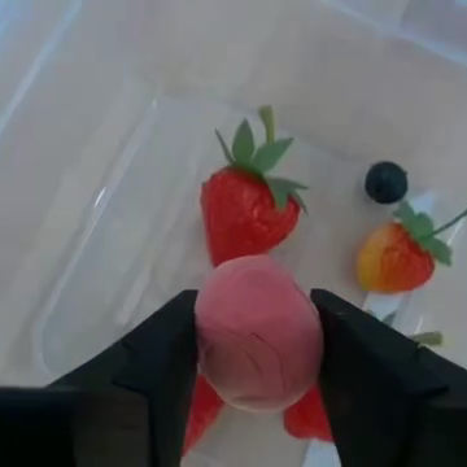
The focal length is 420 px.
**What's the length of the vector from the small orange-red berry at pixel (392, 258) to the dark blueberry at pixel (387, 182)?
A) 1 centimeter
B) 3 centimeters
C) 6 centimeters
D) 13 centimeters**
B

